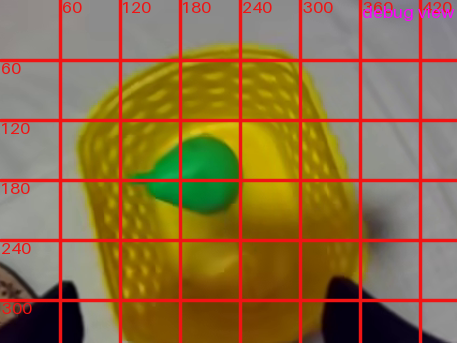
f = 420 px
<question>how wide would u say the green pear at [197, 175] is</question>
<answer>7.5 centimeters</answer>
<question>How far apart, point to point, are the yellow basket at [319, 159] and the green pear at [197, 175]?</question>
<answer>10.0 centimeters</answer>
